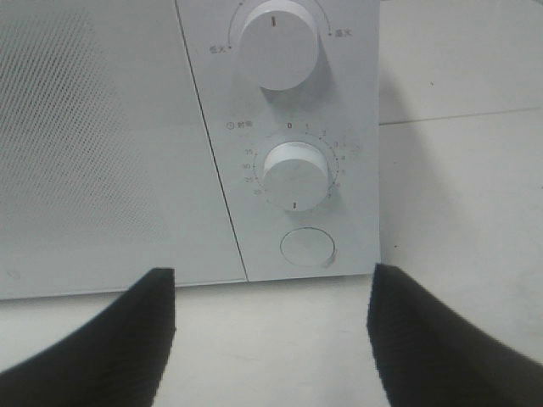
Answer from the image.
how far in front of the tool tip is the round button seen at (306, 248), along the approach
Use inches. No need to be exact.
6 in.
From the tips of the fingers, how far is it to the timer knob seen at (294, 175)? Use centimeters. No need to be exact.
12 cm.
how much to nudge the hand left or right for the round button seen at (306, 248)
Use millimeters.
27 mm right.
